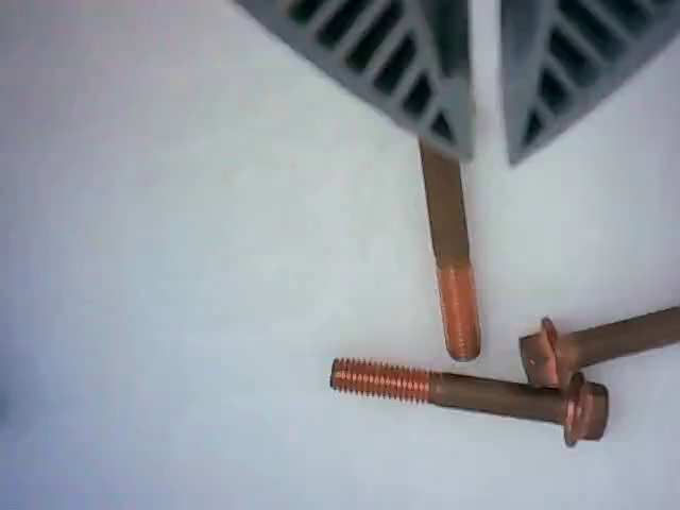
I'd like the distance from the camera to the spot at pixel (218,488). 0.230 m
